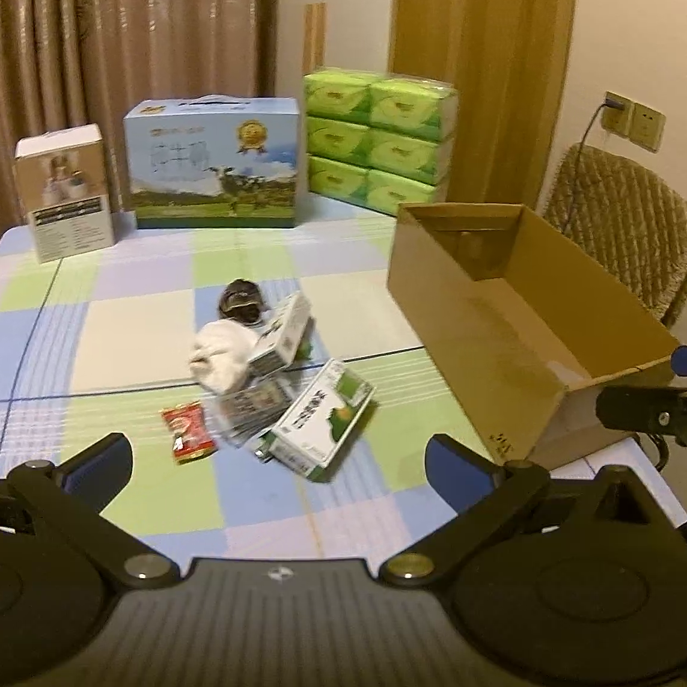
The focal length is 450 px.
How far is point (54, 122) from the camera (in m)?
1.23
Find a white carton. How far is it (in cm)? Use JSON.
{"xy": [320, 419], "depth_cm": 38.5}
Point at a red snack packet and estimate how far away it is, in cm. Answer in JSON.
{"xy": [186, 419], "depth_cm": 40.8}
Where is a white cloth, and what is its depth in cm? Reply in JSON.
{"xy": [223, 344], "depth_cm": 44.8}
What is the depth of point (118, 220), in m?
0.75
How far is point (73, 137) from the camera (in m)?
0.58
